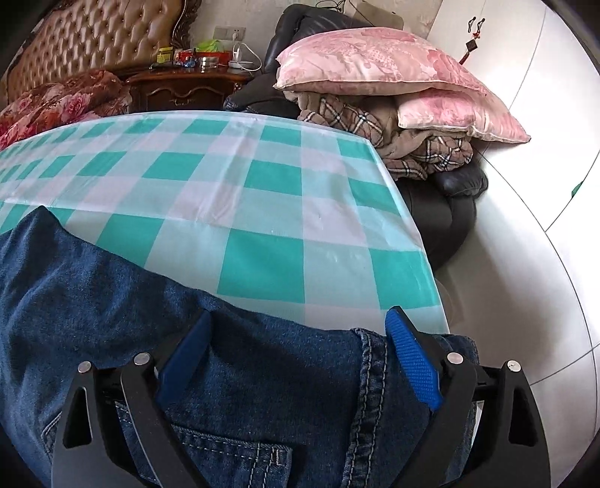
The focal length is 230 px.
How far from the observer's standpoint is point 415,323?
150 mm

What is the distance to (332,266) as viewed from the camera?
16.9 cm

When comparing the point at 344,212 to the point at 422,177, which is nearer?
the point at 344,212

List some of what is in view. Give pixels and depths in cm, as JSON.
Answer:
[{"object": "dark wooden nightstand", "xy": [188, 86], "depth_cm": 69.4}, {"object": "dark blue jeans", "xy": [113, 293], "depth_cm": 9.6}, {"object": "sheet", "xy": [240, 180], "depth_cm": 21.3}, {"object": "plaid blanket", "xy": [374, 124], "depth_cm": 52.2}]

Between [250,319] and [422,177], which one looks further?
[422,177]

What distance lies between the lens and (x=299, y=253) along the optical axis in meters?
0.170

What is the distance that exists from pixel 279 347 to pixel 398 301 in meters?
0.102

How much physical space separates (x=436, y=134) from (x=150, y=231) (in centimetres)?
70.3

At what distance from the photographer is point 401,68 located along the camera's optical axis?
389 millimetres

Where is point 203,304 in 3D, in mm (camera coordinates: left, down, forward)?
(50, 28, 109)

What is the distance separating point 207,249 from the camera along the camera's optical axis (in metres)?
0.154

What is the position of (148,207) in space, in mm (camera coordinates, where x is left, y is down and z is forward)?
(132, -36, 166)

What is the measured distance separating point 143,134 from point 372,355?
0.373m

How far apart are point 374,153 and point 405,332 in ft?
1.000

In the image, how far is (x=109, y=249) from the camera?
130 millimetres

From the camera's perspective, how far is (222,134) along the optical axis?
272 mm

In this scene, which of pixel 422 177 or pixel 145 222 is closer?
pixel 145 222

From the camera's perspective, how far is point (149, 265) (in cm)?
13.3
